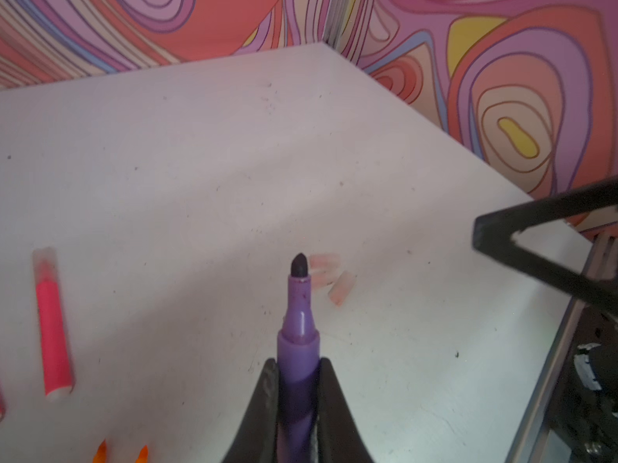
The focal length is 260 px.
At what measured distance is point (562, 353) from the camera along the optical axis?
32.9cm

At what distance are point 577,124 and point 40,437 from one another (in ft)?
2.569

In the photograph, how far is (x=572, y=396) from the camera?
29.6cm

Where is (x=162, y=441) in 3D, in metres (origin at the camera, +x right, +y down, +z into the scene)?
(-0.114, 0.151, 0.198)

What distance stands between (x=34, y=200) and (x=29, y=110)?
0.553ft

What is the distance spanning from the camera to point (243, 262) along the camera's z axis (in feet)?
0.978

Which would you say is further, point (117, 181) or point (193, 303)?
point (117, 181)

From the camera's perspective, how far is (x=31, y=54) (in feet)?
1.223

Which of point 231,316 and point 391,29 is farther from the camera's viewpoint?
point 391,29

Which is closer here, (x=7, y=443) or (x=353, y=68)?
(x=7, y=443)

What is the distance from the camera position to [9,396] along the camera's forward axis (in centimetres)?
18.8

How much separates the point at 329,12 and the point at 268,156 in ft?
1.762

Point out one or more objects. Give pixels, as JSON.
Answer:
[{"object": "uncapped orange pens", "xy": [142, 454]}]

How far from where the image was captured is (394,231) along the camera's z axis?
0.375 meters

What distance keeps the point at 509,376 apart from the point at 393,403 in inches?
5.63

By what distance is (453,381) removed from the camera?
280mm

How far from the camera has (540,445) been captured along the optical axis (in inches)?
10.47

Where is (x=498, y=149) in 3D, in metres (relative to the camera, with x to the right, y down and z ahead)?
(0.396, -0.163, 0.575)
